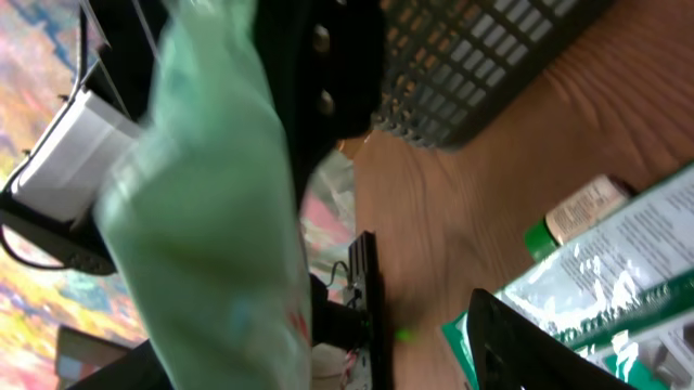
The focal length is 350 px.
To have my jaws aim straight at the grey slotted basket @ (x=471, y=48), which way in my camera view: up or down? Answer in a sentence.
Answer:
For the fingers to point right at the grey slotted basket, the wrist-cam view says move up.
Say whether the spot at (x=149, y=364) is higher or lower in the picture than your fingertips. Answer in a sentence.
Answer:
In the picture, the spot at (x=149, y=364) appears lower than the fingertips.
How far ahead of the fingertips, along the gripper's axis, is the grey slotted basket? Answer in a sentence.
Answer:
The gripper's remaining advance to be level with the grey slotted basket is 41.1 centimetres.
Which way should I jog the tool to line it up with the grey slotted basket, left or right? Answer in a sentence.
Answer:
The lateral correction needed for the grey slotted basket is to the right.
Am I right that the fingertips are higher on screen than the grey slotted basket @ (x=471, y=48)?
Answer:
No.
